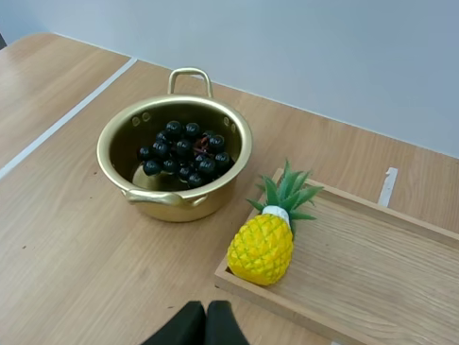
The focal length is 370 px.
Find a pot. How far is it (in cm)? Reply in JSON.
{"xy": [161, 197], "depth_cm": 32.5}
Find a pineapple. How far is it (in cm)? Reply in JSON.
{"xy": [260, 251], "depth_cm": 32.6}
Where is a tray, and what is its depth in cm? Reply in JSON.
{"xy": [402, 289], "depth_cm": 37.0}
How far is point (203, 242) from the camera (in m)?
0.407
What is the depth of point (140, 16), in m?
0.551
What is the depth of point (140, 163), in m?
0.455
